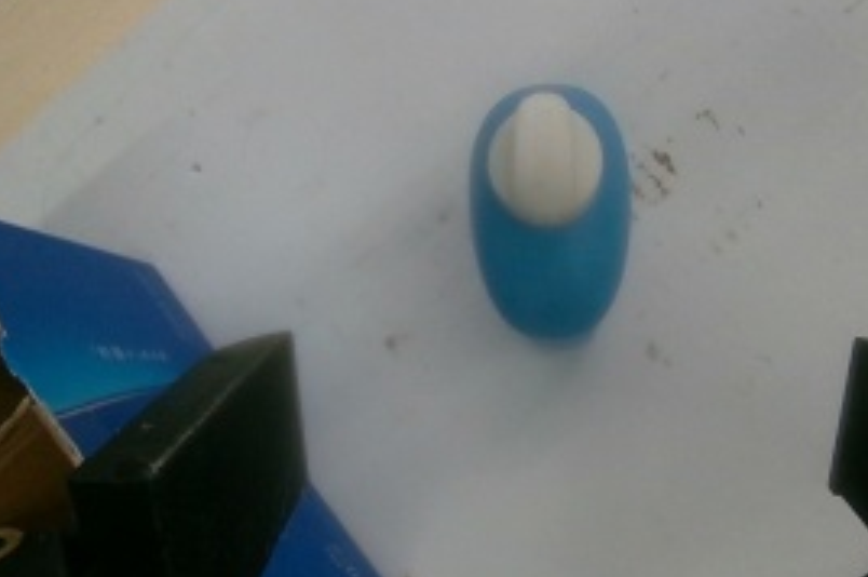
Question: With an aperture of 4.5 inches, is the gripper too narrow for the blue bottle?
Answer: nope

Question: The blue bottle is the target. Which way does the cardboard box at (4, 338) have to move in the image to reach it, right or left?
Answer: right

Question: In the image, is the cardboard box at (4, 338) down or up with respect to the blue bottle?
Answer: down

